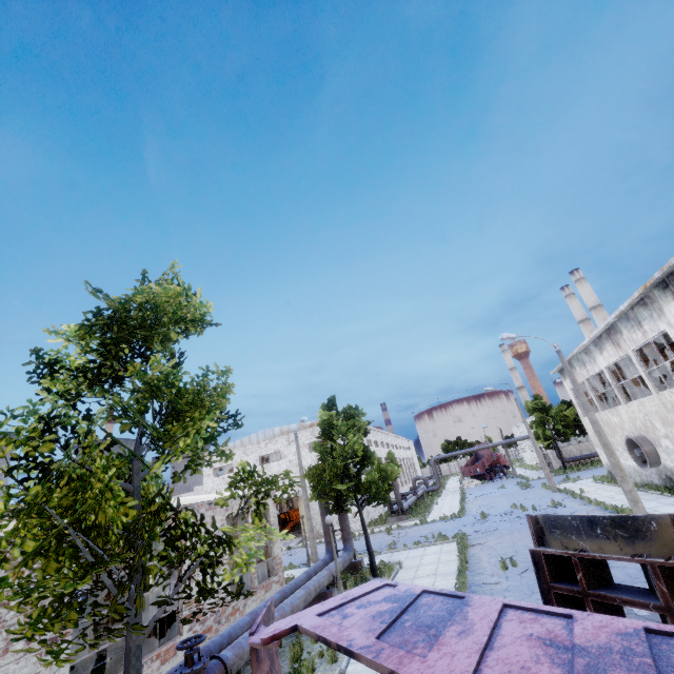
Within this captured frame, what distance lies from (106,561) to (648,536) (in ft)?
29.3

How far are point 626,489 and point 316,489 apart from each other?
1436 centimetres

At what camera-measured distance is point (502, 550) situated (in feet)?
54.1

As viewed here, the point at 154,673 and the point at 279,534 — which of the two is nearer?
the point at 279,534

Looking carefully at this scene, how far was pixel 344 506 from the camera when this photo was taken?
711 inches

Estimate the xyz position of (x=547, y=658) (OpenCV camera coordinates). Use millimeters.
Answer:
(1470, 2251, 2357)

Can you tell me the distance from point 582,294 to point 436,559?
66622 mm

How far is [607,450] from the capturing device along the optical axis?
1602 centimetres

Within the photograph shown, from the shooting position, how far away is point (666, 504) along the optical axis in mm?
17875

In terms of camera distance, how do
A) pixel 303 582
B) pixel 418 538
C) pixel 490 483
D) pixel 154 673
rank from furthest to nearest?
pixel 490 483, pixel 418 538, pixel 303 582, pixel 154 673

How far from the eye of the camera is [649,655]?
6.92ft

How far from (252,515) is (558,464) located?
55.4 m

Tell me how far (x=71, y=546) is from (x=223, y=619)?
37.6ft

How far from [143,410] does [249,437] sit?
3671cm

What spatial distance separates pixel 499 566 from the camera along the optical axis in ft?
47.2

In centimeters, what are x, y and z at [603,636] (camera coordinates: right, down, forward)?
(190, 213, 240)

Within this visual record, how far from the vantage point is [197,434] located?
20.5ft

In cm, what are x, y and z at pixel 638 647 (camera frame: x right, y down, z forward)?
(198, 203, 221)

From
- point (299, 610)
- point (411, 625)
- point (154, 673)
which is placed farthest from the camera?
point (299, 610)

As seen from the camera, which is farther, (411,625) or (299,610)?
(299,610)

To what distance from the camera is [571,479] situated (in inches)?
1298

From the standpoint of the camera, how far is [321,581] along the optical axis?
13.8 metres
